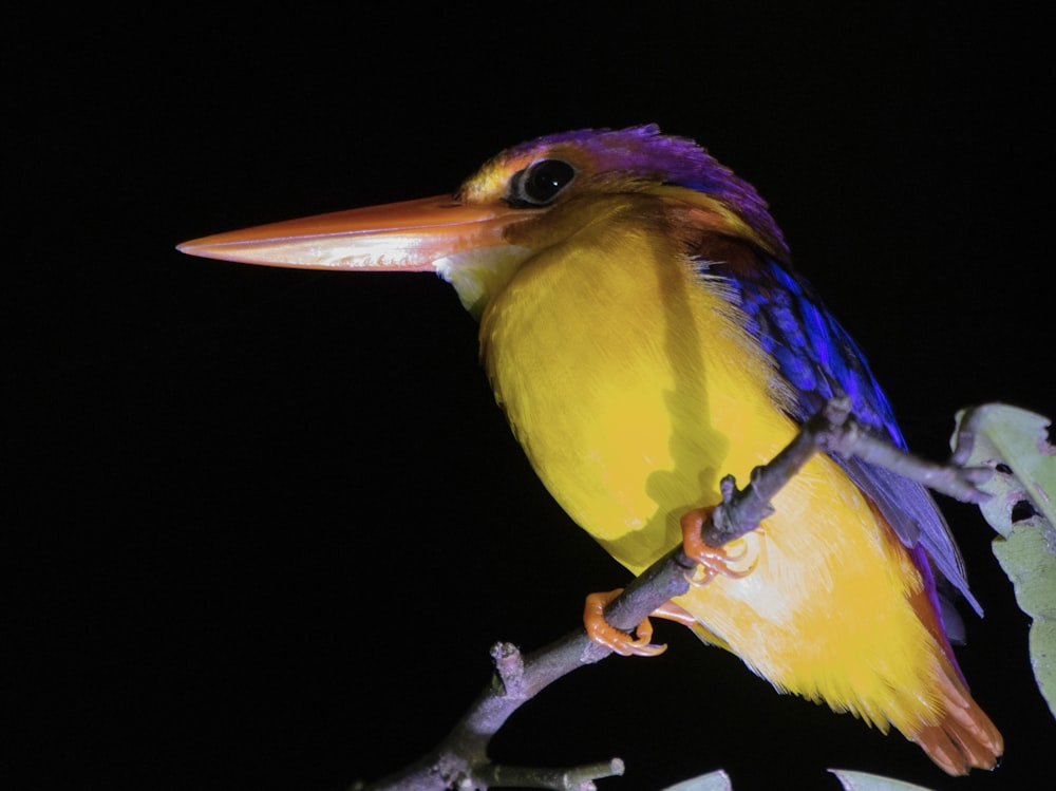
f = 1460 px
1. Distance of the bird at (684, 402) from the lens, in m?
0.159 metres
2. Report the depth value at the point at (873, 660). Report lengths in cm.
17.4 centimetres
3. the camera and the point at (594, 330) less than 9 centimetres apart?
No
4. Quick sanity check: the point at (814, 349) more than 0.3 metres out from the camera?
No
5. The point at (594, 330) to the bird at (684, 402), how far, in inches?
0.5 inches
